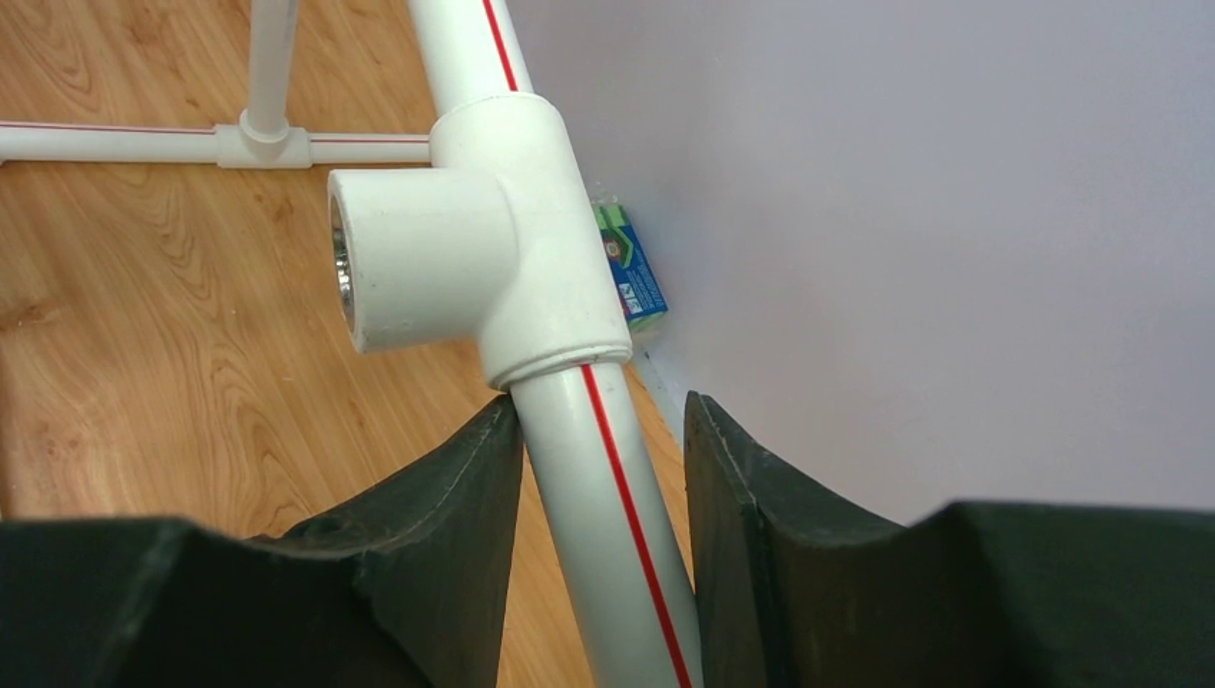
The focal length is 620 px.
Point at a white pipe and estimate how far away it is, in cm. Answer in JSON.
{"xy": [622, 605], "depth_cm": 11.6}
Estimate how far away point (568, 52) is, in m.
0.593
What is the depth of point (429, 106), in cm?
61.6
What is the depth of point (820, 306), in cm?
48.2
